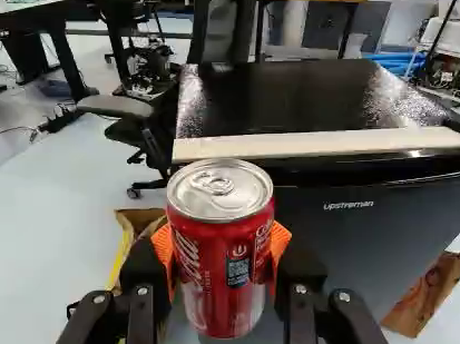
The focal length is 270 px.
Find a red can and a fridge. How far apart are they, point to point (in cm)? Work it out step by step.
Red can: at (219, 293), depth ≈ 15.0 cm
Fridge: at (346, 254), depth ≈ 46.0 cm
Offset in the image plane ≈ 22.6 cm
Depth offset = 46.0 - 15.0 = 31.0 cm
Straight-line distance = √(offset in the image plane² + depth offset²) = √(22.6² + 31.0²) = 38.4 cm
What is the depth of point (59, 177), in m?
1.621
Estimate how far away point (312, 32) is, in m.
3.059
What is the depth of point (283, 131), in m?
0.405
